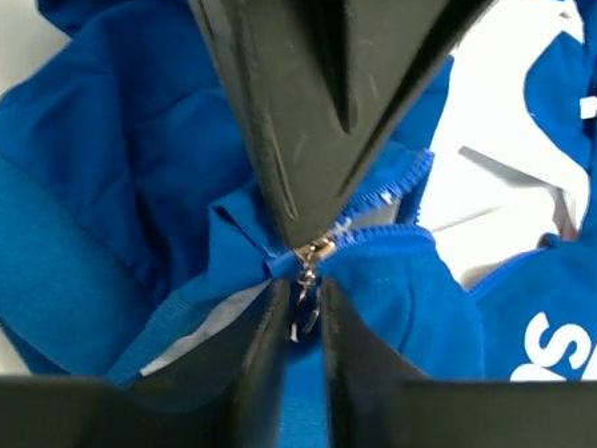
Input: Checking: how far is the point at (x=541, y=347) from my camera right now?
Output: 30.7 centimetres
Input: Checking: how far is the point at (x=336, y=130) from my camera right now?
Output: 12.0 centimetres
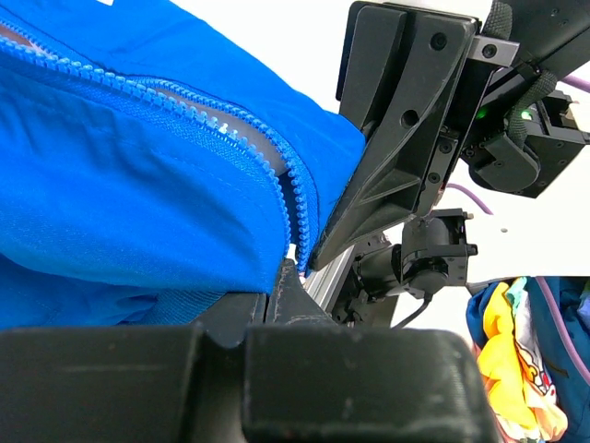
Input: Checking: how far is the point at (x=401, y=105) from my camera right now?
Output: 16.5 centimetres
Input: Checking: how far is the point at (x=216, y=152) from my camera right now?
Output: 10.8 centimetres
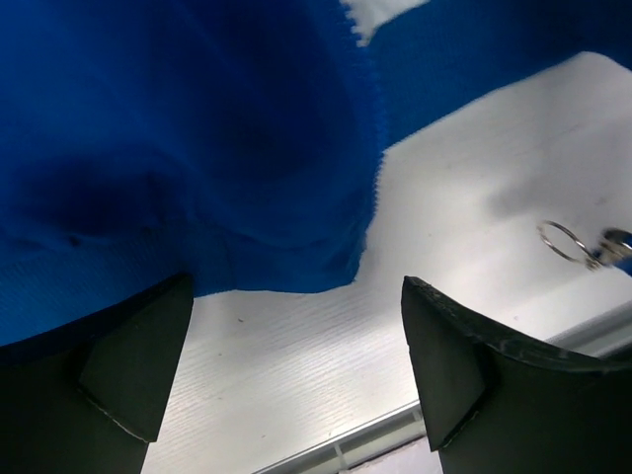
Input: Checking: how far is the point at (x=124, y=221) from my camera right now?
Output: 12.4 centimetres
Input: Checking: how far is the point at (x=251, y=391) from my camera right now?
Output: 21.0 centimetres
